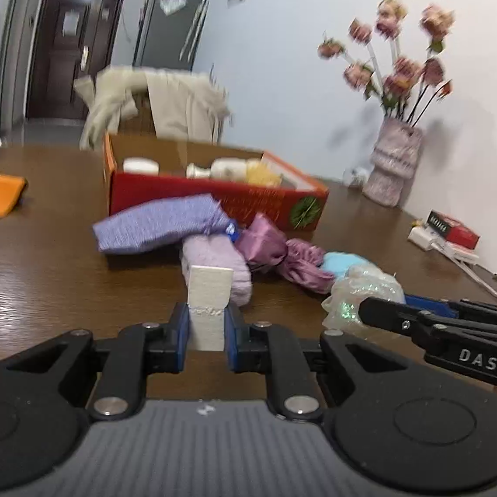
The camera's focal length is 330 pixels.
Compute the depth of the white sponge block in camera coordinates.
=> 0.148 m
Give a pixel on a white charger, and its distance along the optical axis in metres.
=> (x=428, y=238), 0.560 m
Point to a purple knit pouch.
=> (x=161, y=223)
